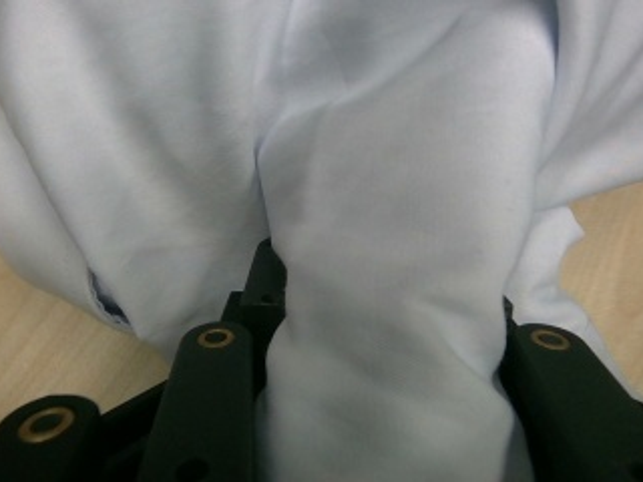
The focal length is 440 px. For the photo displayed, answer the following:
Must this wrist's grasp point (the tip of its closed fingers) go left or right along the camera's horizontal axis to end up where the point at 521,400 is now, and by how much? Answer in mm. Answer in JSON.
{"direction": "right", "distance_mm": 20}

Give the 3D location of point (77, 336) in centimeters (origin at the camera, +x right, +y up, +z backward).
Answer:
(-7.5, -2.9, -13.2)

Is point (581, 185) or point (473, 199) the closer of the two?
point (473, 199)

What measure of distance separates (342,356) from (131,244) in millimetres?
47

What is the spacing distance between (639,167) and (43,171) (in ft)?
0.399

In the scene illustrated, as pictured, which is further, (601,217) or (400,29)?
(601,217)

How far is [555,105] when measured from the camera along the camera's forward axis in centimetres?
7.5

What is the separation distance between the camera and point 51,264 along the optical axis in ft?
0.280

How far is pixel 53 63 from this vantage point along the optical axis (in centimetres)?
7.8

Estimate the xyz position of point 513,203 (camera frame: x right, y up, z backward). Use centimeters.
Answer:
(2.9, 0.6, -6.5)

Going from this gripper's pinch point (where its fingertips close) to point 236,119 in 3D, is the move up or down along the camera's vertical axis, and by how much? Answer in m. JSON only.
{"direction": "up", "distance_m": 0.030}

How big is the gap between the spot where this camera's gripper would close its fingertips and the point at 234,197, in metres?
0.039

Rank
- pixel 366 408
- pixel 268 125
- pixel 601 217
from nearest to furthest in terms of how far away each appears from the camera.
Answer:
pixel 366 408, pixel 268 125, pixel 601 217

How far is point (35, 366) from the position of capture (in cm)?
12.9

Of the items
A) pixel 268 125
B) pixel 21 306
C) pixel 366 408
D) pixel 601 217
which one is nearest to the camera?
pixel 366 408

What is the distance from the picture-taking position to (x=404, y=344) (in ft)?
0.206

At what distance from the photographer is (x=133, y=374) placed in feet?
0.427

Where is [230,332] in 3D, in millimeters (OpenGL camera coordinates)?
(-15, -15, -72)

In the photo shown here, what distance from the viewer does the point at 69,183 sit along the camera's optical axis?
7.9cm

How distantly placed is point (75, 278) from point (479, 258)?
75 millimetres

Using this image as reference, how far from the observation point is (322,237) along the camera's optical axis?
7.4 centimetres

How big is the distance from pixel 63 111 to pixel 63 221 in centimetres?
2.0

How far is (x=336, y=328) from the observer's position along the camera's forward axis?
68 millimetres

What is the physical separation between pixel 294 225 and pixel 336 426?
0.112 feet

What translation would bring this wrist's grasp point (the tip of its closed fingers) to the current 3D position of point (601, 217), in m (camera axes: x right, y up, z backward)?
(0.091, 0.015, -0.043)

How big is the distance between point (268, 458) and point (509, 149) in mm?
58

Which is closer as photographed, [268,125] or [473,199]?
[473,199]
